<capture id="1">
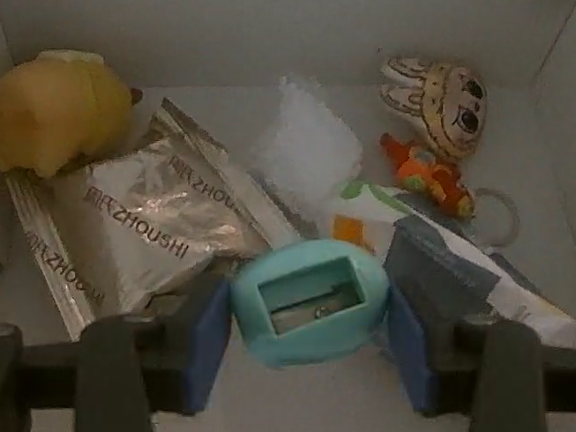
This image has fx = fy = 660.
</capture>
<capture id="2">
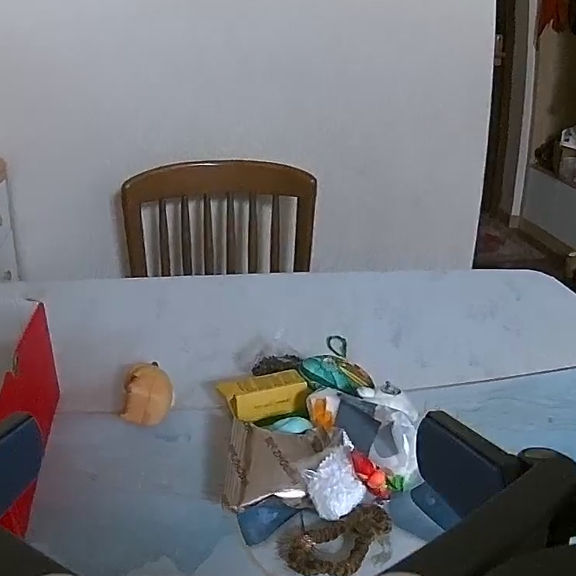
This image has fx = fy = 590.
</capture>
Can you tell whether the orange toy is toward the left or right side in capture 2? left
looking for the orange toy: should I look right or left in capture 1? right
